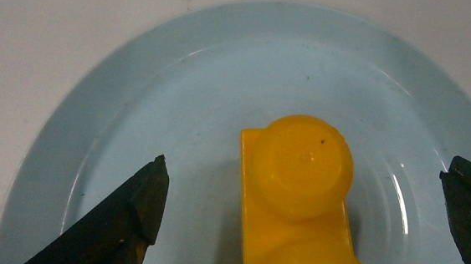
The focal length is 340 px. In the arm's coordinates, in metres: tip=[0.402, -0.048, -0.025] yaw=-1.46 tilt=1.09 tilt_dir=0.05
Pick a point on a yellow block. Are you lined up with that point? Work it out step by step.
Yellow block: at (297, 224)
Where the gripper would land if it went straight down: (303, 176)
Offset right in the picture ≈ -0.003 m
Offset up in the picture ≈ -0.015 m
Picture right, in the arm's axes = (cos(yaw), sin(yaw)) = (cos(-1.46), sin(-1.46)) = (0.111, -0.994)
Picture up, in the arm's axes = (-sin(yaw), cos(yaw)) = (0.994, 0.111)
Move = offset right × picture right + offset up × picture up = -0.003 × (0.111, -0.994) + (-0.015) × (0.994, 0.111) = (-0.015, 0.001) m
Goal = tip + move = (0.402, -0.048) + (-0.015, 0.001) = (0.387, -0.047) m
Length of the move = √((-0.015)² + 0.001²) = 0.015 m
Lined up (within 0.02 m)? 0.015 < 0.02, so yes
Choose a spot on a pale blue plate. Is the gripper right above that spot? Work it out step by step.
Pale blue plate: at (251, 57)
Where the gripper would land if it went straight down: (303, 176)
Offset right in the picture ≈ -0.015 m
Offset up in the picture ≈ 0.068 m
Picture right, in the arm's axes = (cos(yaw), sin(yaw)) = (cos(-1.46), sin(-1.46)) = (0.111, -0.994)
Picture up, in the arm's axes = (-sin(yaw), cos(yaw)) = (0.994, 0.111)
Move = offset right × picture right + offset up × picture up = -0.015 × (0.111, -0.994) + 0.068 × (0.994, 0.111) = (0.066, 0.022) m
Goal = tip + move = (0.402, -0.048) + (0.066, 0.022) = (0.468, -0.026) m
Length of the move = √(0.066² + 0.022²) = 0.070 m
Lined up (within 0.02 m)? 0.070 ≥ 0.02, so no
